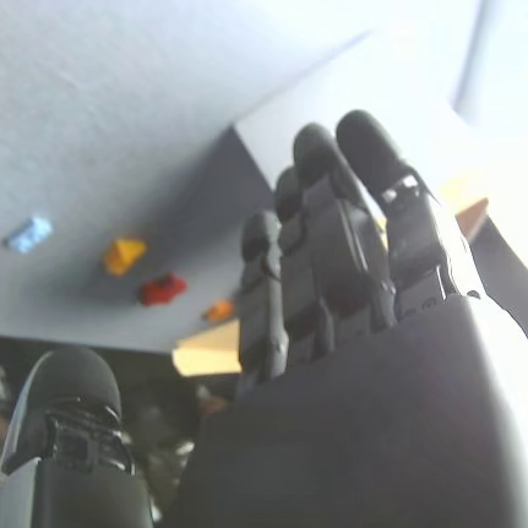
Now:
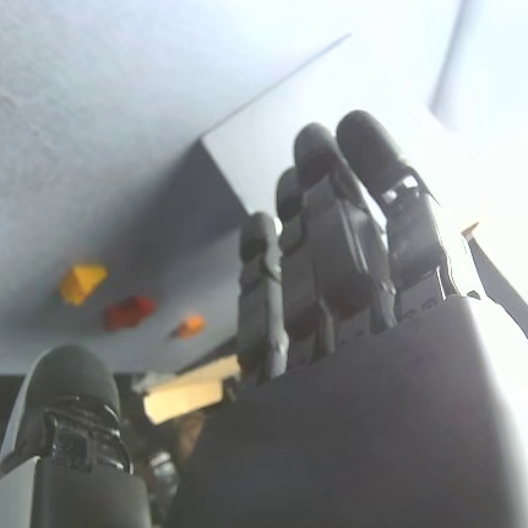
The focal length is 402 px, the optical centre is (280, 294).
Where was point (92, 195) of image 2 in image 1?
[136, 173]
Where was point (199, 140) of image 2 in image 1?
[231, 126]
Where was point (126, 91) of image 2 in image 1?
[169, 79]
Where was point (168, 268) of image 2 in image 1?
[200, 248]
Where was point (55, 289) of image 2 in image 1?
[100, 260]
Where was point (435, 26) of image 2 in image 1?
[458, 21]
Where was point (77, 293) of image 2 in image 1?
[119, 264]
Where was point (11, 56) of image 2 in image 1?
[76, 47]
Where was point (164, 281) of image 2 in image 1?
[197, 260]
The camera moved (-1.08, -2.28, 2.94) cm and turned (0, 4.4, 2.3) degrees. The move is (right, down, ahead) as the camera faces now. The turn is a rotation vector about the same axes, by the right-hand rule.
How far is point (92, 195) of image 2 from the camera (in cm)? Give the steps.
Match in image 1: (136, 173)
Lens distortion: small
Corrected for the turn = (136, 173) rotated by (0, -4.4, -2.3) degrees = (95, 176)
Disparity in y = 176 - 195 = -19 px
Pixels from centre = 176 - 294 = -118 px
Depth = (focal length * move down - pixels from centre * move ahead) / disparity = (402 * (-2.28) - (-118) * 2.94) / (-19) = (-916.56 - (-346.92)) / (-19) = -569.64 / (-19) = 30.0 cm
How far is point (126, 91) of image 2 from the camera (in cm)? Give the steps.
Match in image 1: (169, 79)
Lens distortion: small
Corrected for the turn = (169, 79) rotated by (0, -4.4, -2.3) degrees = (126, 79)
Disparity in y = 79 - 91 = -12 px
Pixels from centre = 79 - 294 = -215 px
Depth = (focal length * move down - pixels from centre * move ahead) / disparity = (402 * (-2.28) - (-215) * 2.94) / (-12) = (-916.56 - (-632.1)) / (-12) = -284.46 / (-12) = 23.7 cm
